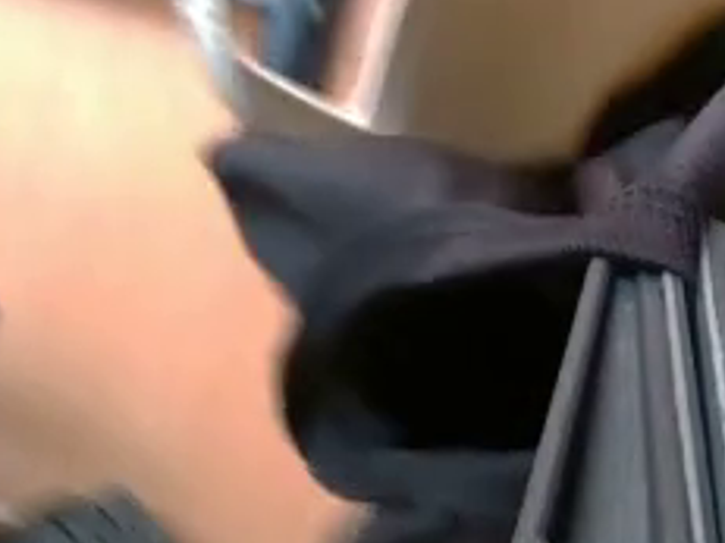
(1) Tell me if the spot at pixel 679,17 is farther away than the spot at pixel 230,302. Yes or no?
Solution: No
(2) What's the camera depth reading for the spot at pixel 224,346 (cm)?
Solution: 66.5cm from the camera.
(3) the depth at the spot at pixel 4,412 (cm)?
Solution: It's roughly 71.6cm from the lens.
